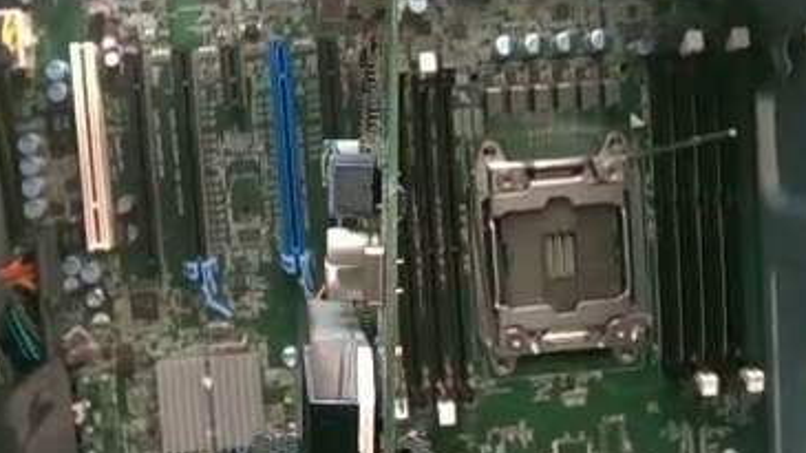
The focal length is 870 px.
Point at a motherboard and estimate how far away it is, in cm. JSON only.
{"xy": [557, 71], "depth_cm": 37.6}
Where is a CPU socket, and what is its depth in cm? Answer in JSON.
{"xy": [557, 255], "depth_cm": 38.0}
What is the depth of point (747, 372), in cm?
37.2
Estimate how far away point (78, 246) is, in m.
0.37
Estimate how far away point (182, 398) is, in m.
0.37
